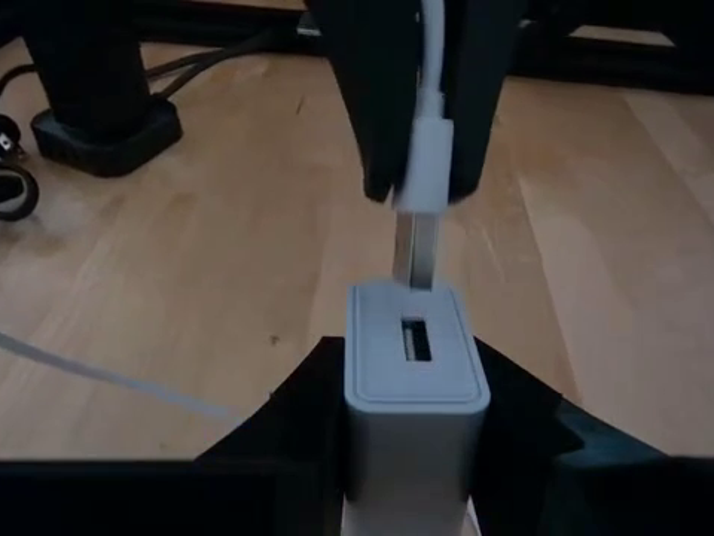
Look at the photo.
How far off is the point at (258, 426) from the point at (388, 364)? Report lengths in cm.
3.1 cm
I'd like the distance from the camera to the point at (214, 261). Report lengths in cm.
27.0 cm
Tell me if the point at (261, 271) is nearer to the camera than 13 cm. Answer yes or no.
no
From where this photo was taken, how far away is the point at (258, 426)? Report lengths in cm.
6.5 cm
